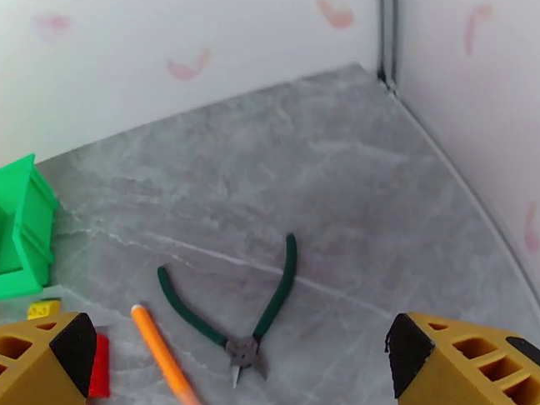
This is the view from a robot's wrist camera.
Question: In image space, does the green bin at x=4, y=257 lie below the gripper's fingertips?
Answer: no

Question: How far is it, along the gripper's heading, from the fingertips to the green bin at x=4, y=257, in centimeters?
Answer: 22.7 centimeters

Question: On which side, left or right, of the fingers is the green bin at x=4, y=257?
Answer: left

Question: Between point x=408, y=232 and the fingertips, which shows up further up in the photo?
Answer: point x=408, y=232

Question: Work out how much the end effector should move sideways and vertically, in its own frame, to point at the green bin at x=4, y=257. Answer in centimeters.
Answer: left: 32.6 centimeters, then down: 20.8 centimeters

